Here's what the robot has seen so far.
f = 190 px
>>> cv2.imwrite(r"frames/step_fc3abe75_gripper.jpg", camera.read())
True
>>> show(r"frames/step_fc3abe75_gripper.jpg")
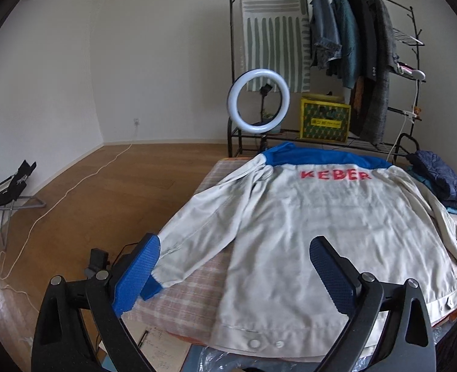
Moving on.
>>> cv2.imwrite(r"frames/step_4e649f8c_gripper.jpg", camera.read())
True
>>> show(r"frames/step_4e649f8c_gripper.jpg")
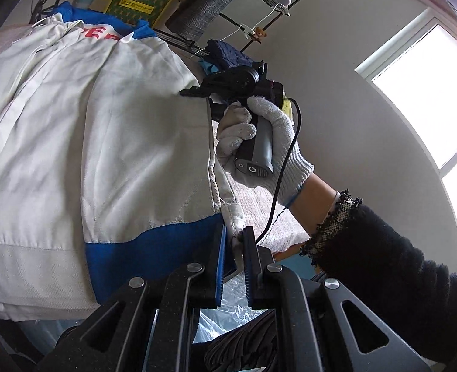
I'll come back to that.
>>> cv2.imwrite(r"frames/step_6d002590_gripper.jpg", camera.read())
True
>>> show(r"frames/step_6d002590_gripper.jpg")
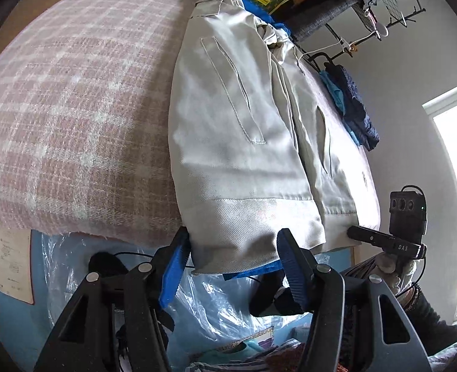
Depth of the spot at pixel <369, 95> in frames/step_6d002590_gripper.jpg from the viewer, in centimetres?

105.4

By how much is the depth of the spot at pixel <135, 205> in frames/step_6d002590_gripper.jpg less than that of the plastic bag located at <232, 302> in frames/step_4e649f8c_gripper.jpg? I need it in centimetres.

37.7

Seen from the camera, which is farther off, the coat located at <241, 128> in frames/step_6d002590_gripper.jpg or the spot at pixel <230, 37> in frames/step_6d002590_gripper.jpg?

spot at pixel <230, 37> in frames/step_6d002590_gripper.jpg

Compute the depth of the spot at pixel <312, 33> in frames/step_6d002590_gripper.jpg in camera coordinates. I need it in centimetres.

74.1

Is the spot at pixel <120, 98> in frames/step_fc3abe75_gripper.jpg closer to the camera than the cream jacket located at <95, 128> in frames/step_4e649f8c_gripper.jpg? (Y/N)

N

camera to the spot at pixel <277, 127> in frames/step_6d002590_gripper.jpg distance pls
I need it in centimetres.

18.8

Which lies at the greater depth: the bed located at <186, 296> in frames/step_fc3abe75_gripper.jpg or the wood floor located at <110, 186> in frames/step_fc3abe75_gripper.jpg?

wood floor

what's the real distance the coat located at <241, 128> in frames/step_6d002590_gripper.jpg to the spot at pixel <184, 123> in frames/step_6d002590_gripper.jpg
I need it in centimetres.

4.9

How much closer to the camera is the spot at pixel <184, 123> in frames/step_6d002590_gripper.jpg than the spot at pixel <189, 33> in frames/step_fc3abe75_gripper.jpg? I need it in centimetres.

111.5

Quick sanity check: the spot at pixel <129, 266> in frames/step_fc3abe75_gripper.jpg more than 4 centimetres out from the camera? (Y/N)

Y

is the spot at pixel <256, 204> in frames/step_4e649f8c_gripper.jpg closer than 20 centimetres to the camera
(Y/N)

N

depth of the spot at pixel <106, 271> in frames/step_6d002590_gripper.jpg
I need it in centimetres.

29.5

